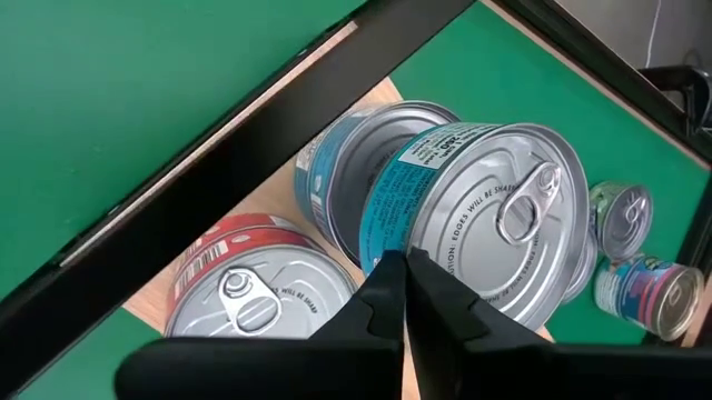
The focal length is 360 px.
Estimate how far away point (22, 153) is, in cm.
19.1
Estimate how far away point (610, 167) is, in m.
0.398
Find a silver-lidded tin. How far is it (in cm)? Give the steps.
Position in the image: (621, 201)
Endpoints: (621, 183), (621, 259)
Apparent size = 259 - 183 = 76 px
Real size: about 8.7 cm
Distance from the camera = focal length * real size / apparent size = 360 * 8.7 / 76 = 41.2 cm
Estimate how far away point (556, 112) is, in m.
0.345
